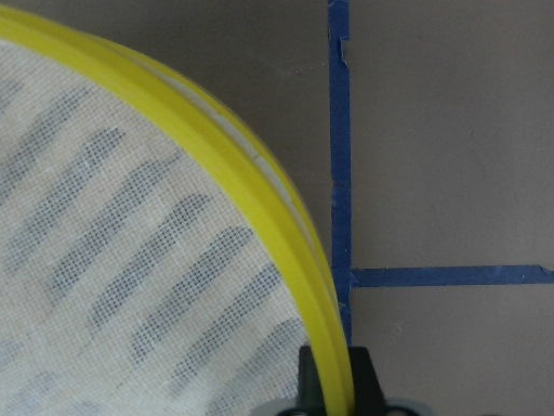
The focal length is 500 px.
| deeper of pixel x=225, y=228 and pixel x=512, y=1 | pixel x=512, y=1 |
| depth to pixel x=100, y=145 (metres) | 0.153 |
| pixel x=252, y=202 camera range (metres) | 0.114 |
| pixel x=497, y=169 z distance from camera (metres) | 0.245 |
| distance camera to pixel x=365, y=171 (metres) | 0.248 |
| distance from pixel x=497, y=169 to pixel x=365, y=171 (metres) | 0.066 |
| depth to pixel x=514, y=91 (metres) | 0.238 |
